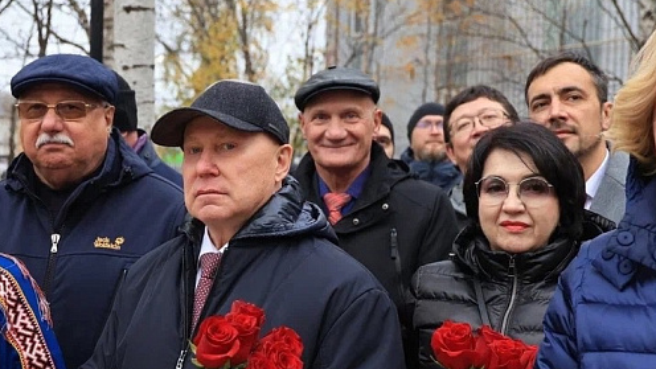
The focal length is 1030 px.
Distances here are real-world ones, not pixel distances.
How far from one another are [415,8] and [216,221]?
66.6 feet

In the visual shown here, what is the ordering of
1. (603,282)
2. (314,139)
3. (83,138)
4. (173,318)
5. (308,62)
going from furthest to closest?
(308,62) → (314,139) → (83,138) → (173,318) → (603,282)

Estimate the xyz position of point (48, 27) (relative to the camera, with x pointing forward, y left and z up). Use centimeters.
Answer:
(1797, 491, 276)

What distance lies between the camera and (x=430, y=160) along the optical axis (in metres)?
8.04

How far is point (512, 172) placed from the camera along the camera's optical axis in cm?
357

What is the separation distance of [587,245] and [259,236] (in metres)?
0.99

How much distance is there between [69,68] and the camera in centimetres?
400

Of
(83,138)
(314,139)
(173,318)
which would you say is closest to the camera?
(173,318)

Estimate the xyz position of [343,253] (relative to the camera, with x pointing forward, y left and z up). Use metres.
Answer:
(3.26, -0.05, -0.22)

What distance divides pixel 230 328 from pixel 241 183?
781mm

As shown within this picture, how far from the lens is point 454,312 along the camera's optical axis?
3455 millimetres

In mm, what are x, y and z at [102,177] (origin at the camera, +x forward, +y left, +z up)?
(4059, 895, 26)

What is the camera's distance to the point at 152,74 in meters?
7.94

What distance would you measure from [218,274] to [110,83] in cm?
129

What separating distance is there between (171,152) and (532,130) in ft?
29.1

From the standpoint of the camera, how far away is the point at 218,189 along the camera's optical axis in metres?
3.19

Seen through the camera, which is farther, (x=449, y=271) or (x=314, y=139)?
(x=314, y=139)

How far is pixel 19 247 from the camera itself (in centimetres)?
398

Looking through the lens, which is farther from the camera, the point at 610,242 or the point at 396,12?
the point at 396,12

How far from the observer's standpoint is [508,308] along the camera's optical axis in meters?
3.39

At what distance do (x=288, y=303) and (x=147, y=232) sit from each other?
121 cm

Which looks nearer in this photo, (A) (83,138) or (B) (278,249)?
(B) (278,249)

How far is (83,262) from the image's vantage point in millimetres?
3898
